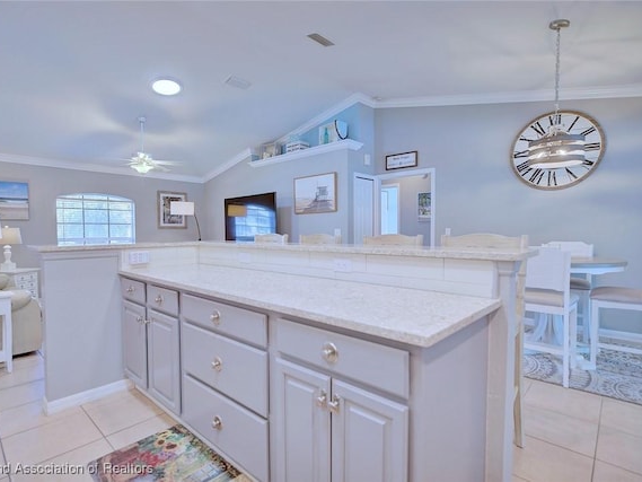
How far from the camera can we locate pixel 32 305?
303 cm

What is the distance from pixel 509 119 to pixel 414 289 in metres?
3.57

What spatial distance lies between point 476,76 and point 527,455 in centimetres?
341

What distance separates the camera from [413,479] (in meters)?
0.93

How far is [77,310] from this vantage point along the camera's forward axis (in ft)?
6.90

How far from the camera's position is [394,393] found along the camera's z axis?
93cm

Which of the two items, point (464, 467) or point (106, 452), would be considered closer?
point (464, 467)

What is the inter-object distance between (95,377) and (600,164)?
4.92 m

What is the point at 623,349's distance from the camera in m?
2.88

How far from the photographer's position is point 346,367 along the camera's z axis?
102cm

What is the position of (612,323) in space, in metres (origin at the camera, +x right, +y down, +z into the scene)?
(3.07, 0.87, 3.72)

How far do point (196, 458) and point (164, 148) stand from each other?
17.4 ft

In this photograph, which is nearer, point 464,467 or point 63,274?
point 464,467

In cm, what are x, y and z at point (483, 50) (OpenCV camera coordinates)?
(143, -168, 306)

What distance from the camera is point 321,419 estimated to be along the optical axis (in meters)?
1.10

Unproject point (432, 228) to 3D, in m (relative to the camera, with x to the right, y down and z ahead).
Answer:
(1.46, -0.16, 4.55)

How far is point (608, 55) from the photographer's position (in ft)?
9.72

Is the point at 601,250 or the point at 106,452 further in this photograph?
the point at 601,250

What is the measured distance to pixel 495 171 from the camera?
4.15 meters

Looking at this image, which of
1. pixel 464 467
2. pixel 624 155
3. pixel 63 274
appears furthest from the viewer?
pixel 624 155

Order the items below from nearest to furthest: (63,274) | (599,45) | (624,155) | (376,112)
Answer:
(63,274) → (599,45) → (624,155) → (376,112)

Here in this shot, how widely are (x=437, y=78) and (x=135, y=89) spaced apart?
11.4 feet

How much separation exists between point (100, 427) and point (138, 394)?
37 centimetres
